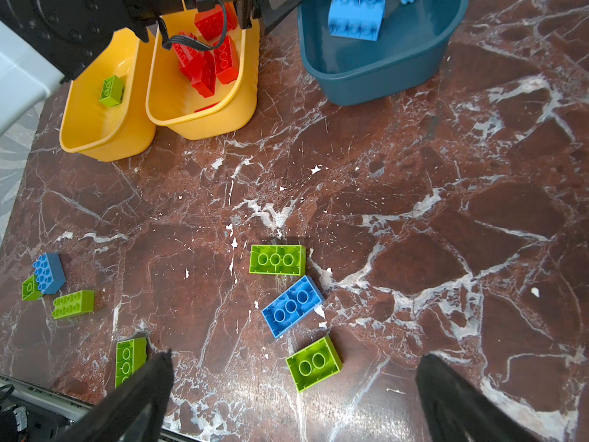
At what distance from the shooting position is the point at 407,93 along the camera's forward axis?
0.997 ft

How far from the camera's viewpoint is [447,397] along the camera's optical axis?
7.6cm

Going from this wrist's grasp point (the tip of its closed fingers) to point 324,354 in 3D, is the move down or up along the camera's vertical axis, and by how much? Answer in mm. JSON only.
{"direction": "down", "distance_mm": 74}

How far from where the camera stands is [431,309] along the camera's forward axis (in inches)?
9.63

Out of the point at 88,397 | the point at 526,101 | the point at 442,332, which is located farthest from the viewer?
the point at 88,397

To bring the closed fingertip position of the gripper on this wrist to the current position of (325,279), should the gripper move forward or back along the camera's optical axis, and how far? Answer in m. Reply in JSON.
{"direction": "forward", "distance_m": 0.191}

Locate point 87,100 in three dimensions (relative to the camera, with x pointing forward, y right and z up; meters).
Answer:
(0.468, -0.393, 0.214)

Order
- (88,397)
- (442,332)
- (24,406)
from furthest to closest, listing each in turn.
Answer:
(24,406), (88,397), (442,332)

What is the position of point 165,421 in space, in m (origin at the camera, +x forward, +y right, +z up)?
(0.310, -0.163, -0.237)

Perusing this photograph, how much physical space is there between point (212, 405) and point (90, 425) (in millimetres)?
288

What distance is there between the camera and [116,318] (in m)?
0.375

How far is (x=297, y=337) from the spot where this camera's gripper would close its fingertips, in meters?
0.200

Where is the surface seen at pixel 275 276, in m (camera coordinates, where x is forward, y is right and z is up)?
(0.307, -0.024, -0.064)

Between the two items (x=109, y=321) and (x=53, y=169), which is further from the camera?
(x=53, y=169)

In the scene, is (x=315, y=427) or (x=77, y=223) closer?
(x=315, y=427)

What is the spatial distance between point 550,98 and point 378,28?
7.88 inches

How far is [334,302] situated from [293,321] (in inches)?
1.97

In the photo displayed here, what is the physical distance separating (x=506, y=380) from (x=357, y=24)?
394 mm

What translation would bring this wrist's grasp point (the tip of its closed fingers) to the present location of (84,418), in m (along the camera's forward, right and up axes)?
(-0.030, -0.052, 0.003)

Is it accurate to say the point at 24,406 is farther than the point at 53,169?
No

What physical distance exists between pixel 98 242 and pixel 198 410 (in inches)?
12.46

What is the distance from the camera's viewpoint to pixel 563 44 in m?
0.261

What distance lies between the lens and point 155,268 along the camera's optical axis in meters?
0.372

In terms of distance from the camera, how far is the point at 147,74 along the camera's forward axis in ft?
1.372

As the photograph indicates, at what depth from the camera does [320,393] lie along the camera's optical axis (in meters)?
0.260

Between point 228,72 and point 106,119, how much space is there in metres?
0.296

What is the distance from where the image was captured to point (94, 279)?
0.411m
